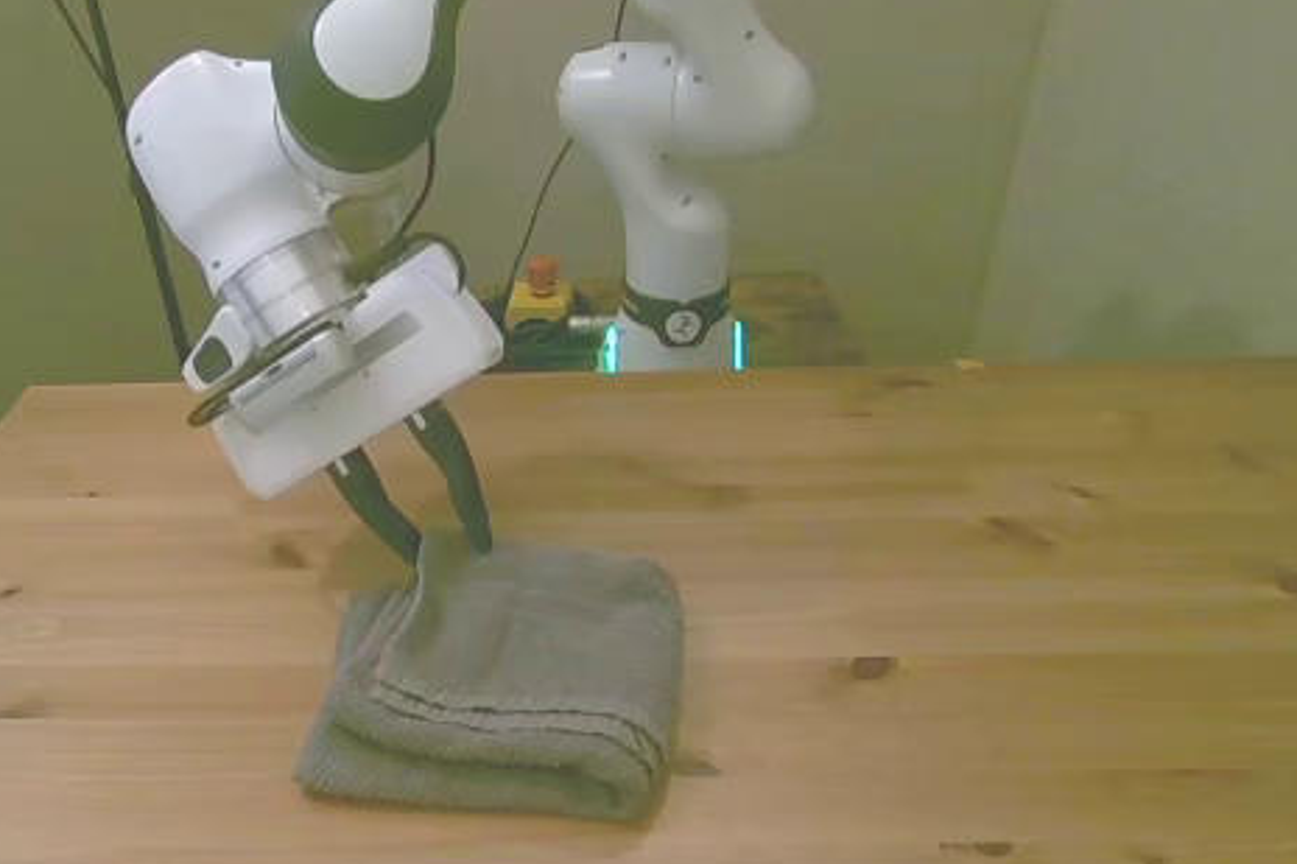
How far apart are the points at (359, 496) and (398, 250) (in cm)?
16.1
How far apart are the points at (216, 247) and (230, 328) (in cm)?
4.9
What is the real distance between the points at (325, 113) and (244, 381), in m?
0.185
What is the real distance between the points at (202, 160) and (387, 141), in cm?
12.1
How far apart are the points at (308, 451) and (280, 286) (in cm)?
11.1
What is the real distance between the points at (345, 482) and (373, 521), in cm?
3.1
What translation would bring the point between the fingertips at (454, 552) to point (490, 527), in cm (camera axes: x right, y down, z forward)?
2.4, -1.7, -1.3
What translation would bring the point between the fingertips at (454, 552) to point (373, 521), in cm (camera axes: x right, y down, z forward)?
-5.3, -2.0, -0.2
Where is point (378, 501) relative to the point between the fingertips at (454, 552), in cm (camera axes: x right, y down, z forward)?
-4.9, -3.3, 0.0
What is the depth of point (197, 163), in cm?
64.1
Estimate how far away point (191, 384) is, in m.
0.699
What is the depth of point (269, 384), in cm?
69.6
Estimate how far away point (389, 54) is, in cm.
58.2
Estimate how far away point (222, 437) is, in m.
0.714
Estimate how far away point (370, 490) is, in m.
0.714
